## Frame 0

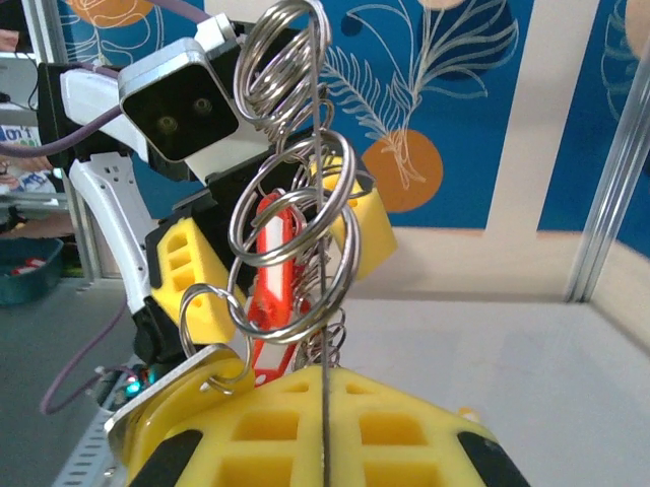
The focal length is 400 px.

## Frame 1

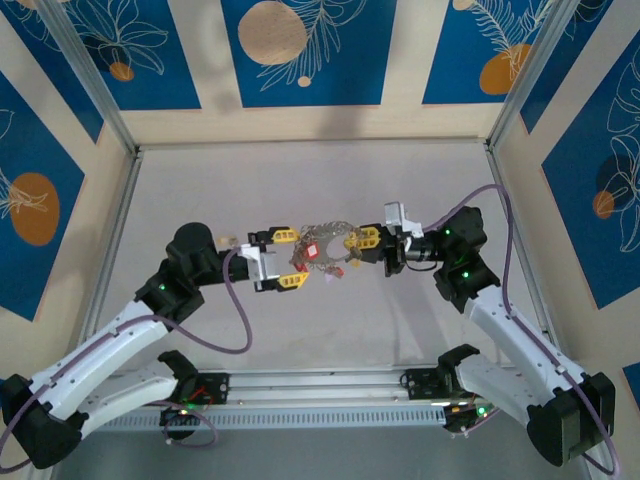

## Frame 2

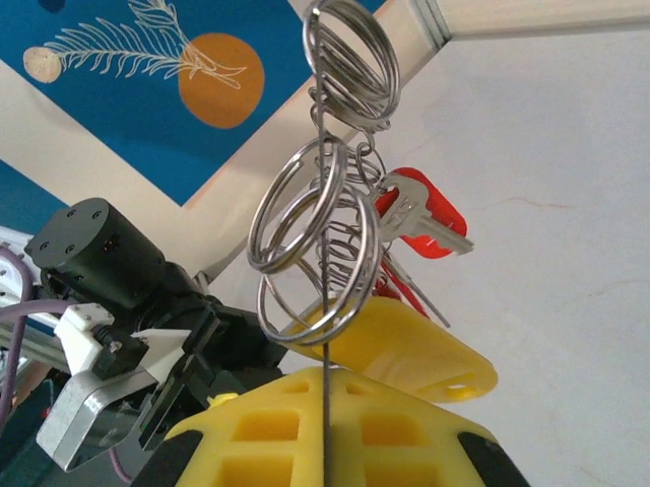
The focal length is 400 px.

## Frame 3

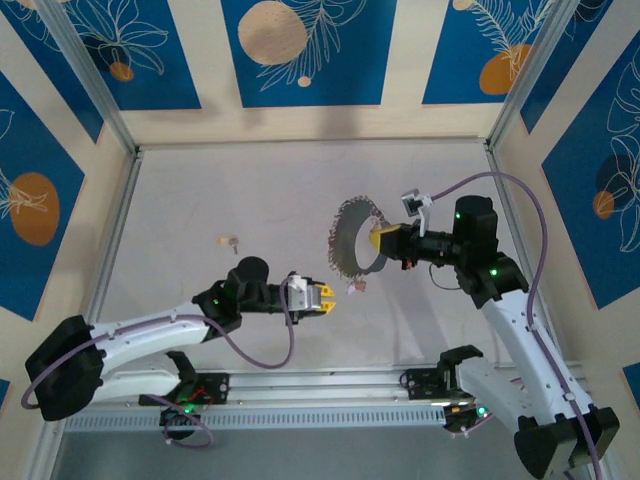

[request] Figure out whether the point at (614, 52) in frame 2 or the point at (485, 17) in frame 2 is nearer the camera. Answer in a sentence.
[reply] Of the point at (485, 17) in frame 2 and the point at (614, 52) in frame 2, the camera is closer to the point at (614, 52) in frame 2.
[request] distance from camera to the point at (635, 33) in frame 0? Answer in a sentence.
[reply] Judging by eye, the point at (635, 33) in frame 0 is 26.4 inches from the camera.
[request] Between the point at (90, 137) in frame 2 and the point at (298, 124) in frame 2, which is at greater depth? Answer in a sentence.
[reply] Checking the point at (90, 137) in frame 2 against the point at (298, 124) in frame 2, the farther from the camera turns out to be the point at (298, 124) in frame 2.
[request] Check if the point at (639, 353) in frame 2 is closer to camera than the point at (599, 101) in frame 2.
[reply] yes
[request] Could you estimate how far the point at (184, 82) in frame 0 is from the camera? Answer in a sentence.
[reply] The distance between the lens and the point at (184, 82) in frame 0 is 6.7 inches.
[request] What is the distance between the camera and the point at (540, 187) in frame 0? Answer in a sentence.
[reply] The distance between the camera and the point at (540, 187) in frame 0 comes out to 30.6 inches.
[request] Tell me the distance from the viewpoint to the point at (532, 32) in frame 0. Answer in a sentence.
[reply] The depth of the point at (532, 32) in frame 0 is 26.2 inches.
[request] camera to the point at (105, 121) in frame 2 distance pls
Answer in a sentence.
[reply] The range from the camera to the point at (105, 121) in frame 2 is 26.5 inches.
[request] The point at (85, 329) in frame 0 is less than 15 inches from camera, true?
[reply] no
